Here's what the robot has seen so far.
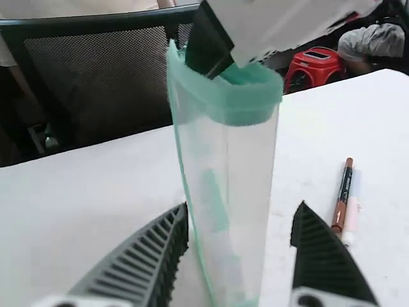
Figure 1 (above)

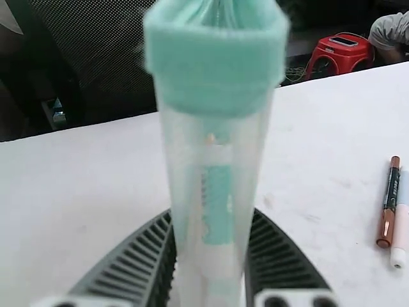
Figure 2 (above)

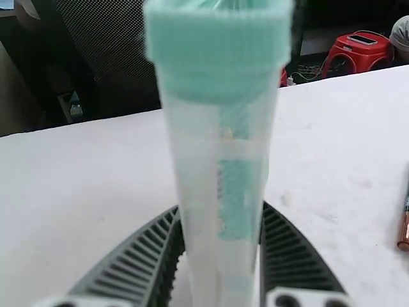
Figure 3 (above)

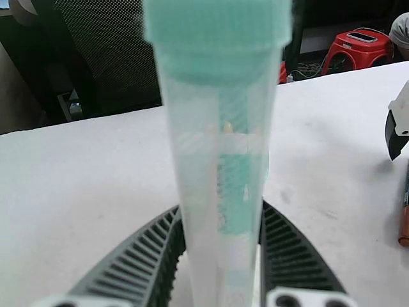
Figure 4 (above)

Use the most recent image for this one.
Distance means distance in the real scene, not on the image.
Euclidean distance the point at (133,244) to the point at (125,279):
0.9 inches
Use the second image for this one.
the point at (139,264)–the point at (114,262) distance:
0.3 inches
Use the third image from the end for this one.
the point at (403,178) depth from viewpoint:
10.2 inches
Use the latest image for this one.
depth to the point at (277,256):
5.2 inches
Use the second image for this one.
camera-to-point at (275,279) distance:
3.4 inches
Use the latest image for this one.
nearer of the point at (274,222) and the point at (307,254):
The point at (307,254)
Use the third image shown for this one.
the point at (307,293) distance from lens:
2.9 inches
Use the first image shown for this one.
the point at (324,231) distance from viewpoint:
4.0 inches
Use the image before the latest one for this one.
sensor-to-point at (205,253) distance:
4.4 inches
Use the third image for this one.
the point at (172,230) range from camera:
4.2 inches
